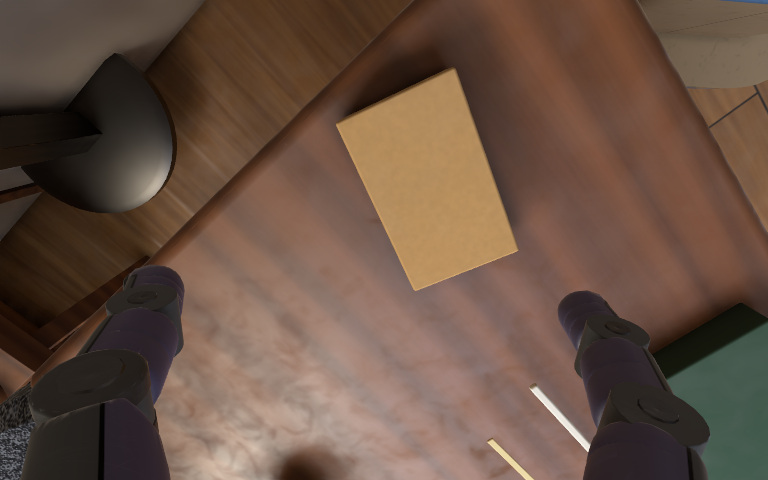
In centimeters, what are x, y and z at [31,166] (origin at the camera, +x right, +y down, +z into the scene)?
(-76.0, -15.9, 84.4)

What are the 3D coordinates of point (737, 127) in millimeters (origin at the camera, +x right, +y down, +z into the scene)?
(872, -277, 965)

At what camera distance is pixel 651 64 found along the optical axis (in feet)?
0.848

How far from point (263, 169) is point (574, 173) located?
0.226 meters

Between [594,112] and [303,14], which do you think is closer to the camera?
[594,112]

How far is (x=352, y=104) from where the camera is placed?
0.879 feet

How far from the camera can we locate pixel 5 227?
3.389 ft

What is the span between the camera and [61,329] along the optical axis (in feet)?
2.566

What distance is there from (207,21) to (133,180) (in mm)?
395

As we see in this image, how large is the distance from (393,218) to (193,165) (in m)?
0.905

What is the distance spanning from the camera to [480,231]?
0.881 ft

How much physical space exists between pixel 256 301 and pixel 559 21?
298 mm

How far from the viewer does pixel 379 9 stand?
0.877m

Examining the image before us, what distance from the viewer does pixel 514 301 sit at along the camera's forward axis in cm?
32.2

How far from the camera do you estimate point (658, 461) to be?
0.222ft

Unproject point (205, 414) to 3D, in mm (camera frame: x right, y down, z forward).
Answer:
(-167, 163, 365)

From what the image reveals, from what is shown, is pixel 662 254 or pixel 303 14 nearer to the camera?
pixel 662 254

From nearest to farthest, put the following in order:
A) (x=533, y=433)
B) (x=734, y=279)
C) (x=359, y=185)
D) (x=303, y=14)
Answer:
(x=359, y=185), (x=734, y=279), (x=533, y=433), (x=303, y=14)

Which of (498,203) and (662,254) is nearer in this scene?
(498,203)

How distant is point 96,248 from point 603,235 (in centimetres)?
124.4

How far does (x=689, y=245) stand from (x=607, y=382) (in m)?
0.282

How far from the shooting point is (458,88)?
236mm

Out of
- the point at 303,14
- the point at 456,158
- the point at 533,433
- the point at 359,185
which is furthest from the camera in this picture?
the point at 303,14
